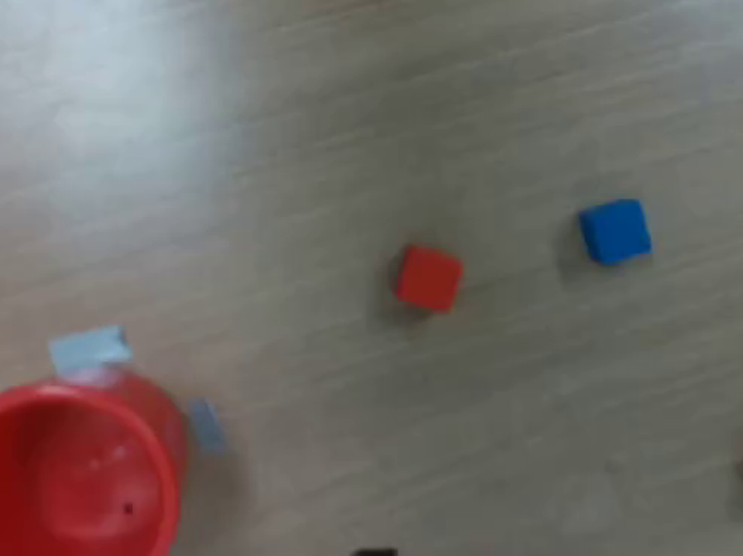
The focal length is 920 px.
Query: When the wrist drifts right in the image from above the blue cube located at (612,226), is it going toward or away from the red cup located at (86,457)?
Result: away from
Query: From the camera's view, is it untrue that the blue cube located at (612,226) is not to the left of the red cup located at (86,457)?
Result: no
Query: Using the usual image convention with the origin at the top-left corner, which has a smaller row index: the red cup located at (86,457) or the blue cube located at (612,226)?
Result: the blue cube
